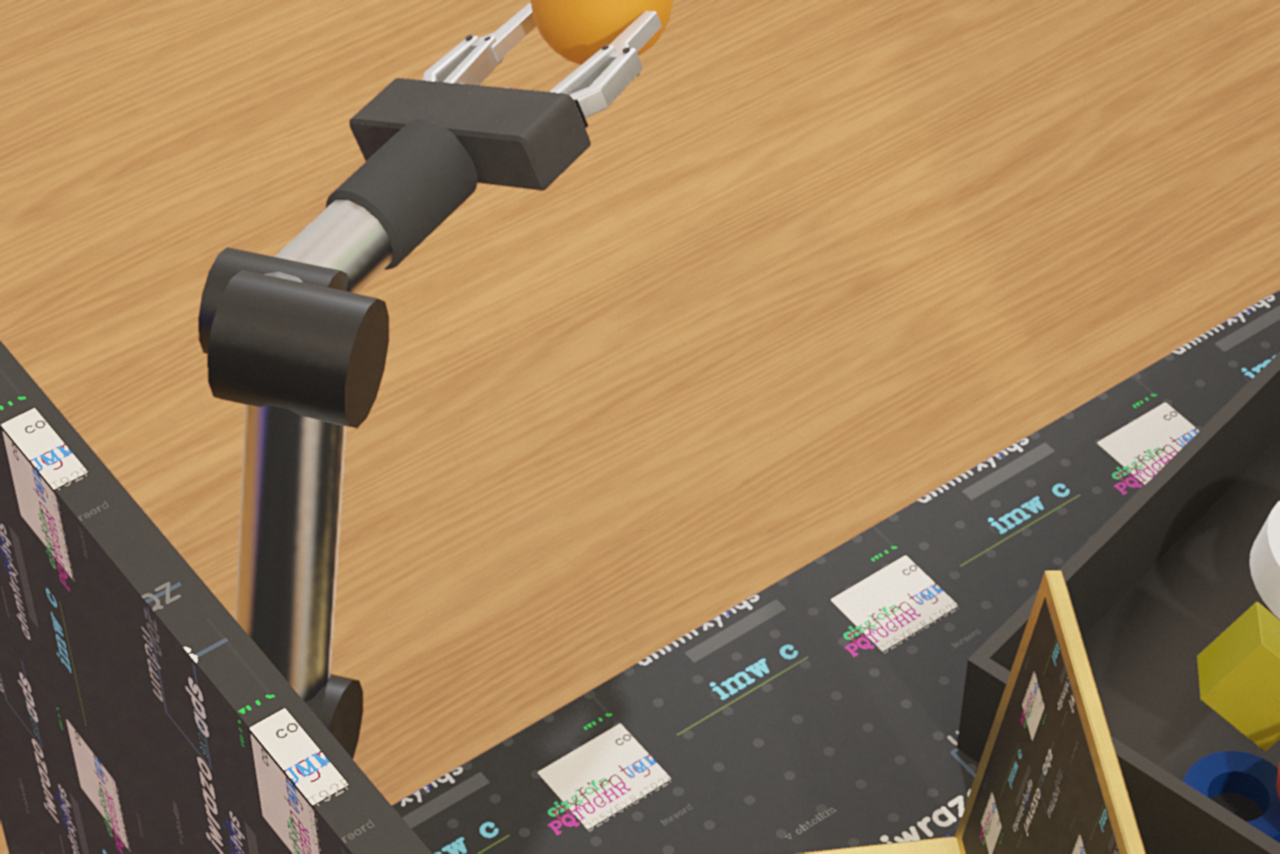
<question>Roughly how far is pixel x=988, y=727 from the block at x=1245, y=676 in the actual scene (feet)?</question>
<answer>roughly 0.4 feet</answer>
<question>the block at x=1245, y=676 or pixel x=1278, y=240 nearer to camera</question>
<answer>the block at x=1245, y=676</answer>
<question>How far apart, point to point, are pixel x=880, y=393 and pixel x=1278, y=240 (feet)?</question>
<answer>roughly 1.5 feet</answer>
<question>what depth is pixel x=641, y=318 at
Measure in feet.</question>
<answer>roughly 10.0 feet</answer>
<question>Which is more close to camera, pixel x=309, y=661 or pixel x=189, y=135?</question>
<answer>pixel x=309, y=661</answer>
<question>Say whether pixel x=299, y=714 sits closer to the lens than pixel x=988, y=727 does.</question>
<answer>yes</answer>
